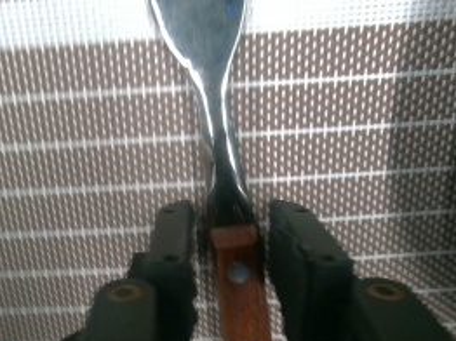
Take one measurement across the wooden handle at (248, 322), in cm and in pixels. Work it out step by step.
Actual span ~ 1.1 cm
Edges: (222, 325), (269, 320)
Span in pixels = sqrt((269 - 222)**2 + (325 - 320)**2) = 47 px
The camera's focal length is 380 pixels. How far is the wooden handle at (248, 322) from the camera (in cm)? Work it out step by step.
Distance = focal length * actual span / span in pixels = 380 * 1.1 / 47 = 8.9 cm
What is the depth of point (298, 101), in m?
0.10
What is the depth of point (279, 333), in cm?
11.4
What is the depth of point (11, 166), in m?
0.10
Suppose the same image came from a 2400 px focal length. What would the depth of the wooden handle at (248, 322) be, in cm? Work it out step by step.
Distance = focal length * actual span / span in pixels = 2400 * 1.1 / 47 = 56.2 cm
